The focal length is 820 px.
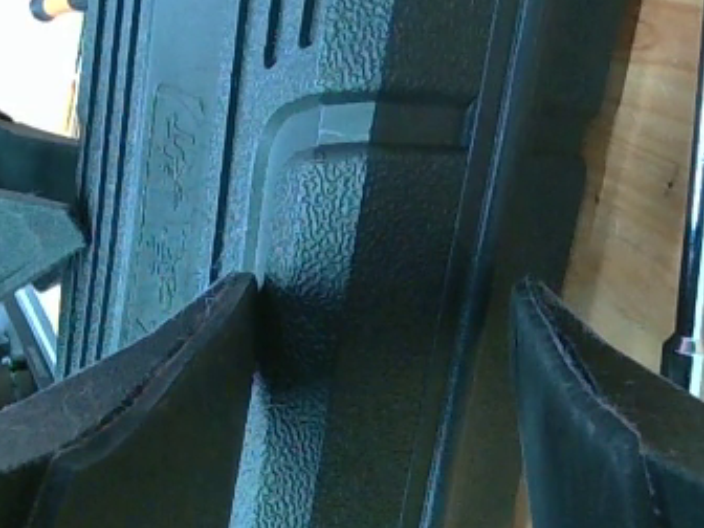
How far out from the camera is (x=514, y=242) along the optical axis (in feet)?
0.485

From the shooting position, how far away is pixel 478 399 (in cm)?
15.4

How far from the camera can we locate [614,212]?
16.1 centimetres

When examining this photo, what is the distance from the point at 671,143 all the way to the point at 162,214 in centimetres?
10.9

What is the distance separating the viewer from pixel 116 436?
3.23 inches

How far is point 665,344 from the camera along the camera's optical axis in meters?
0.144

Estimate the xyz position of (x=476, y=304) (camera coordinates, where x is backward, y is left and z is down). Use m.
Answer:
(-0.145, -0.022, 0.007)

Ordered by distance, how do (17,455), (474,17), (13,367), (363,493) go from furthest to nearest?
(13,367) → (363,493) → (474,17) → (17,455)

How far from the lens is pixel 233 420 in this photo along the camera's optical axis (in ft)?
0.421

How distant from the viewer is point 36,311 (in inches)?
20.57

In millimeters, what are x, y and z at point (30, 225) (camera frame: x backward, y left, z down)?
(-227, 86, -11)

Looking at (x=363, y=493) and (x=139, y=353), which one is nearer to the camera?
(x=139, y=353)

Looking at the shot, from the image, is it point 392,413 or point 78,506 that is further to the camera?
point 392,413

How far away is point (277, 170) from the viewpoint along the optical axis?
0.140 m

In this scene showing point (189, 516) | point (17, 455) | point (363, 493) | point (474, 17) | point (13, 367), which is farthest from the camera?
point (13, 367)

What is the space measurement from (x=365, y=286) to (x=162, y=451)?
49mm

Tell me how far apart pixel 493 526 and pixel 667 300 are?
58 millimetres

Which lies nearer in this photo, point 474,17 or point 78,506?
point 78,506

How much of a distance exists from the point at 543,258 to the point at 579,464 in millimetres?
69

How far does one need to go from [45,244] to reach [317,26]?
13.0 cm

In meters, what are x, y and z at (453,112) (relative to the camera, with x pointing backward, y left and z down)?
(-0.132, -0.017, -0.025)

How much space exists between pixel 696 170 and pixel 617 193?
26 millimetres

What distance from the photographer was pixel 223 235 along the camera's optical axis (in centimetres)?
15.9
